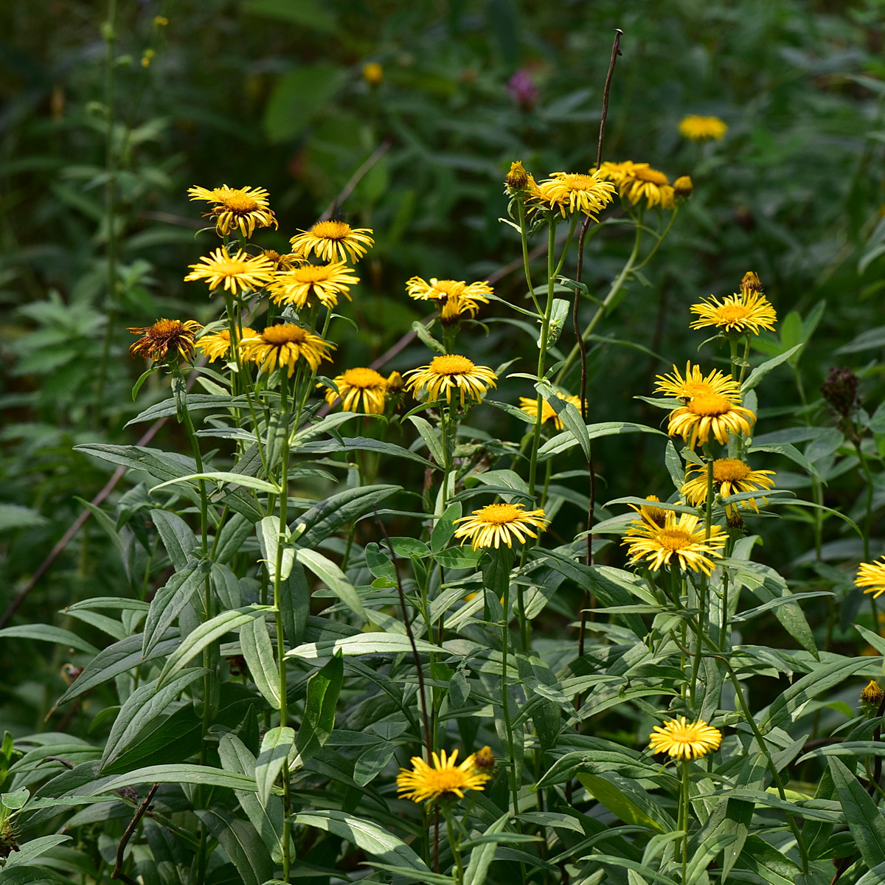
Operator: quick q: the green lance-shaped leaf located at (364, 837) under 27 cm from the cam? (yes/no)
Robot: No
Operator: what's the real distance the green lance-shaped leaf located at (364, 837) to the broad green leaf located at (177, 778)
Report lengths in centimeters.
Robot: 6.4 cm
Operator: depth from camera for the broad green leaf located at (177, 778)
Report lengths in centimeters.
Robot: 48.1 cm
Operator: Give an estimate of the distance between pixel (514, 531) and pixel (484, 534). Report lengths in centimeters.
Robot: 1.0 cm
